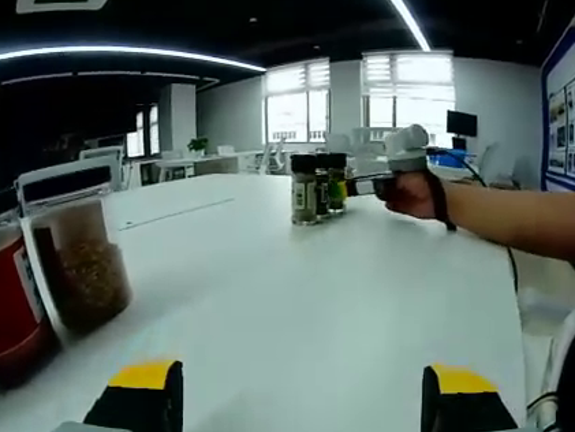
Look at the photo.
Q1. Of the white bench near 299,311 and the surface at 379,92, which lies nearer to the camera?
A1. The white bench near 299,311

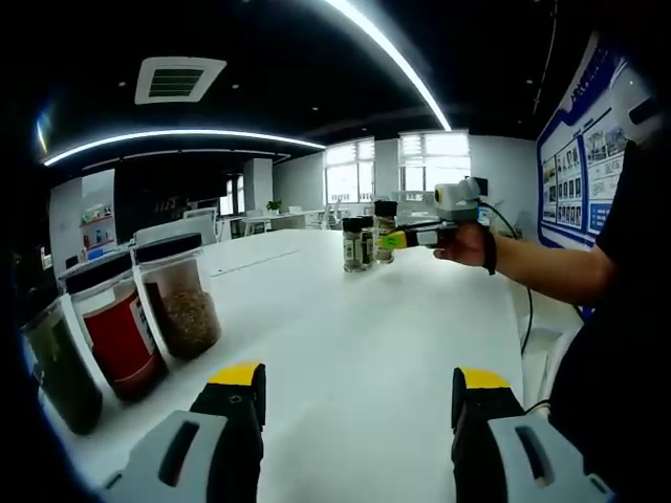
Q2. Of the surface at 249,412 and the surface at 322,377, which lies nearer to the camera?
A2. The surface at 249,412

